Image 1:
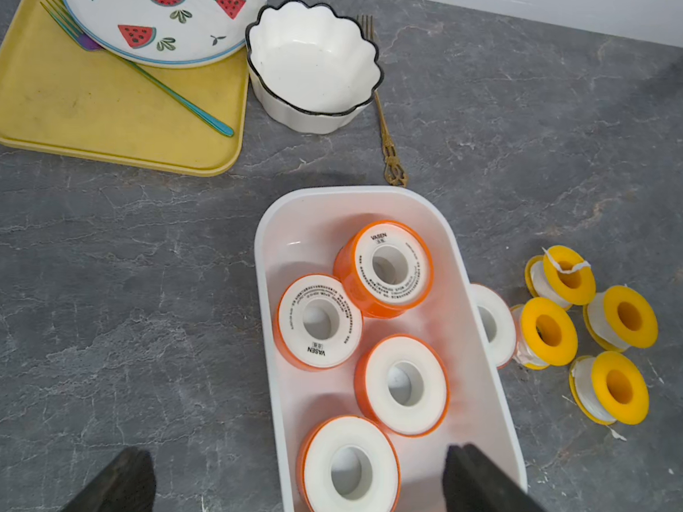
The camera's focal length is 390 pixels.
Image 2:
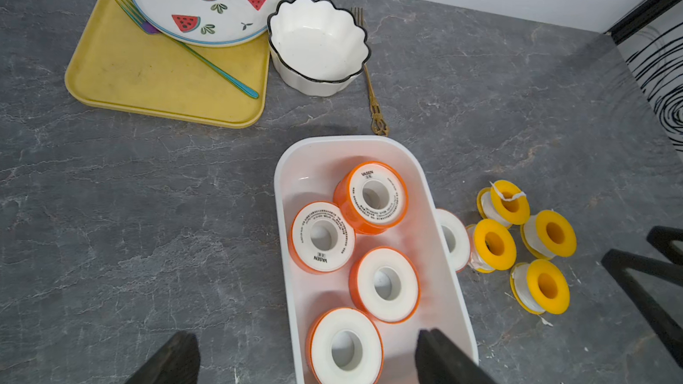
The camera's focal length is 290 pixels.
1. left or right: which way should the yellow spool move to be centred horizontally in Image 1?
left
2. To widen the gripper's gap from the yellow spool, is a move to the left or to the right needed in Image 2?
left
